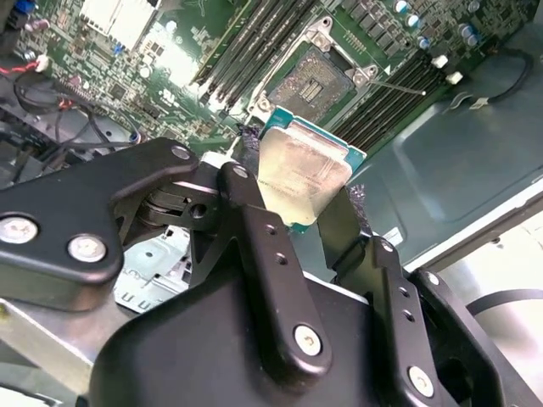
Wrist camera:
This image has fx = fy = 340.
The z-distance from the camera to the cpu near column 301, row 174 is 0.145 meters.
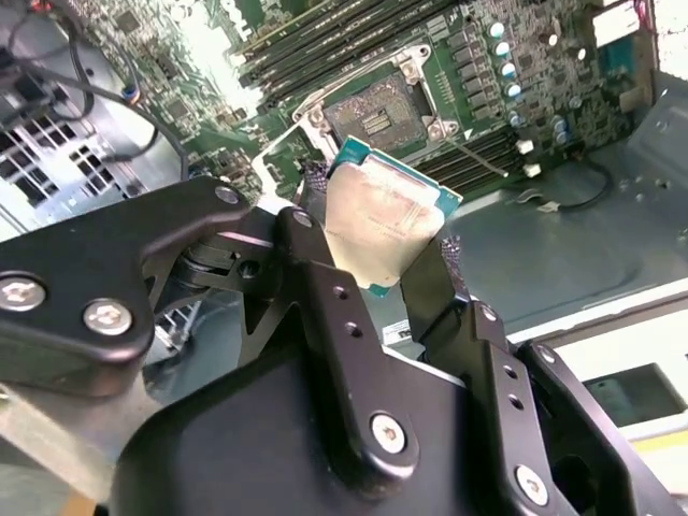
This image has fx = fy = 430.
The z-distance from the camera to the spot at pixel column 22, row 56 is 0.268 meters.
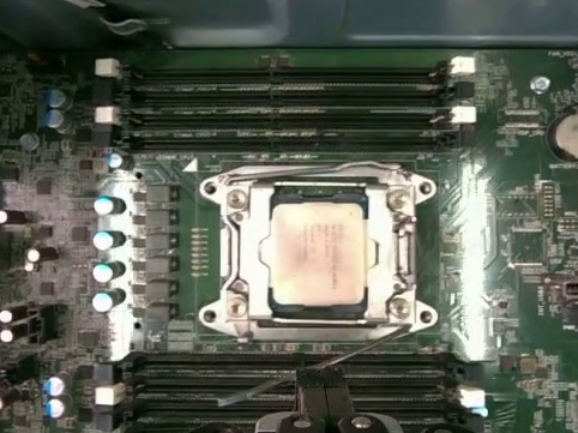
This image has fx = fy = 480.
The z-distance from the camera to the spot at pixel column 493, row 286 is 0.208 meters.
